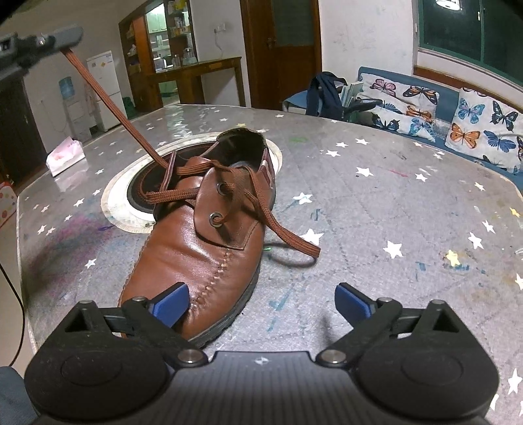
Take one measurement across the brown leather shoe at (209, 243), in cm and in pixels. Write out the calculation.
Physical size ≈ 11.5 cm
Edge pixels: (162, 183), (250, 295)
Apparent size = √((250 - 162)² + (295 - 183)²) = 142 px
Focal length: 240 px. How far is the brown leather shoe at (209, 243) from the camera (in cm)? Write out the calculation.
Depth = focal length × physical size / apparent size = 240 × 11.5 / 142 = 19.4 cm
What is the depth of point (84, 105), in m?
3.052
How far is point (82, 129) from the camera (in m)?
3.224
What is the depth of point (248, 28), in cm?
182.2
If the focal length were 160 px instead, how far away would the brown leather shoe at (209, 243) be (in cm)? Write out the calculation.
Depth = focal length × physical size / apparent size = 160 × 11.5 / 142 = 13.0 cm
